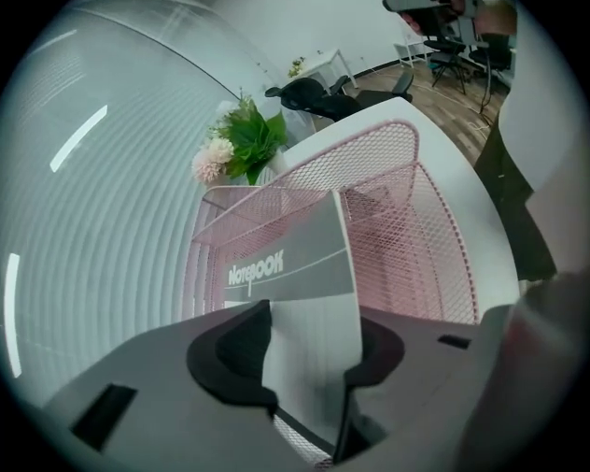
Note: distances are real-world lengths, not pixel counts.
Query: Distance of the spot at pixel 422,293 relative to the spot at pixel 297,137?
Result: about 1.27 m
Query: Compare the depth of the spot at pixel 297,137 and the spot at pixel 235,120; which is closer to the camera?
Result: the spot at pixel 235,120
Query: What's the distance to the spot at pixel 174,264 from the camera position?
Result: about 0.21 m
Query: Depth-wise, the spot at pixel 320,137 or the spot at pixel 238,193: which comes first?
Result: the spot at pixel 238,193
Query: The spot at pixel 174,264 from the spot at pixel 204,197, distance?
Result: about 0.14 m
